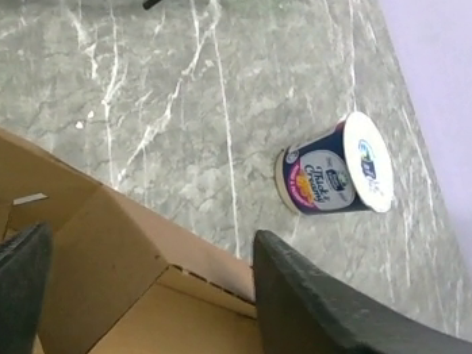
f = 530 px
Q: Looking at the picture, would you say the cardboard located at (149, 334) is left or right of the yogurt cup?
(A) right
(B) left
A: B
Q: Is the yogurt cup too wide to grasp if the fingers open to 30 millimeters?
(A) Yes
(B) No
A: A
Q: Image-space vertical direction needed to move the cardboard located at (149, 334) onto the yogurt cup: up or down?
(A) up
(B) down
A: A
